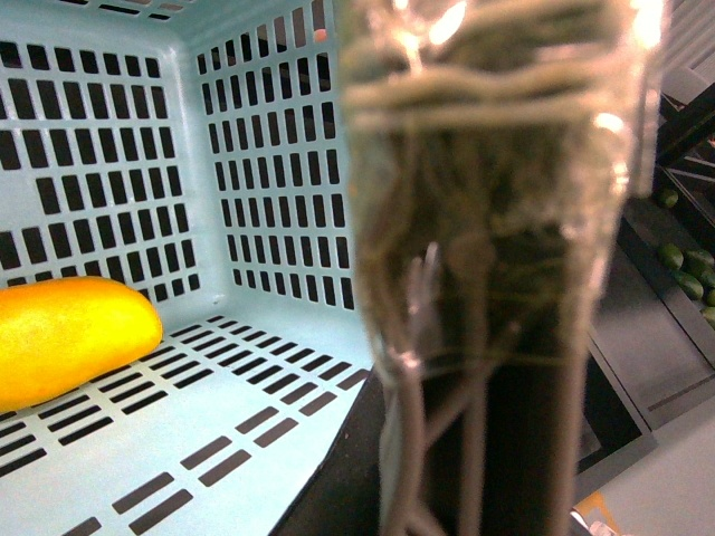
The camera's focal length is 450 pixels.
Q: Work out how far the spot at pixel (123,144) is from the camera's viewpoint.
(A) 0.136 m
(B) 0.295 m
A: B
Q: Work out how far the spot at pixel (127,447) is from the camera's viewpoint.
(A) 0.409 m
(B) 0.218 m
A: B
Q: In three-dimensional space, how far apart are the spot at pixel (123,144) and the spot at pixel (215,112)?
(A) 0.114 m
(B) 0.065 m
A: B
Q: Which is the closer of the two, the spot at pixel (25,185) or the spot at pixel (215,112)?
(A) the spot at pixel (215,112)
(B) the spot at pixel (25,185)
A: B
